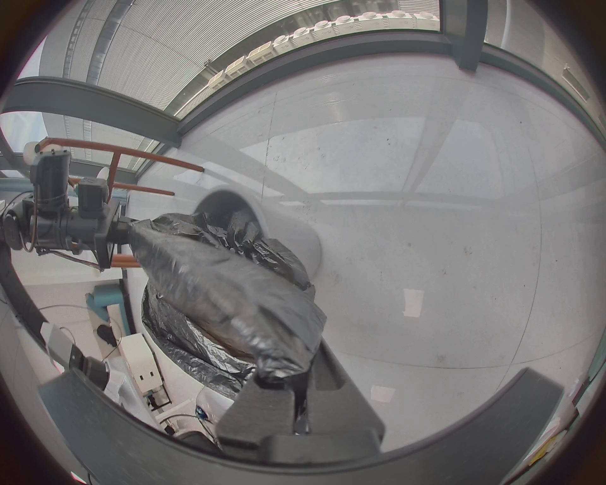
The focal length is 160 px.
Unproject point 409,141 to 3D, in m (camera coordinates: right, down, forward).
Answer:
(0.252, -0.242, 0.307)

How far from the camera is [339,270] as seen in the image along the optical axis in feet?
1.282

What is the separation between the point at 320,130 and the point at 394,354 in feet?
2.036

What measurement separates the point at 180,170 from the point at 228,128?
1.413 ft

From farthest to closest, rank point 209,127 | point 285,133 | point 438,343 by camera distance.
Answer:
1. point 209,127
2. point 285,133
3. point 438,343

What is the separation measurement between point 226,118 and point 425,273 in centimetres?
93.0

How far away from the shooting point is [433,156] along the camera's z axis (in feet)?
0.937

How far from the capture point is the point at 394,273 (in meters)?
0.334

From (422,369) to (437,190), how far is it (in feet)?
1.404

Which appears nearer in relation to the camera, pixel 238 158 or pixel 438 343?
pixel 438 343

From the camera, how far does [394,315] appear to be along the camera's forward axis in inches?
13.01

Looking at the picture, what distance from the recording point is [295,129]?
441mm

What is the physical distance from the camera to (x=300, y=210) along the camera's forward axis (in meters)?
0.435

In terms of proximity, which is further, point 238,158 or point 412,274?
point 238,158

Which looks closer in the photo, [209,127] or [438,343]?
[438,343]

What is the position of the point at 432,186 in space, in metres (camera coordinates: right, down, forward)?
(0.284, -0.128, 0.292)

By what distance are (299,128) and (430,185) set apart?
15.46 inches

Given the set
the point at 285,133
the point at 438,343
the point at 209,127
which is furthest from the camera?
the point at 209,127

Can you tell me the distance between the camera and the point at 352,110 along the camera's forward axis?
0.364m

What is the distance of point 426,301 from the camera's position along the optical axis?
0.981ft

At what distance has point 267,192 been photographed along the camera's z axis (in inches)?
19.08

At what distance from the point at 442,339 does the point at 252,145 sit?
2.627ft

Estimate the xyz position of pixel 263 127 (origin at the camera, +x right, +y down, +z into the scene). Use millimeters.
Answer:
(-140, -412, 495)
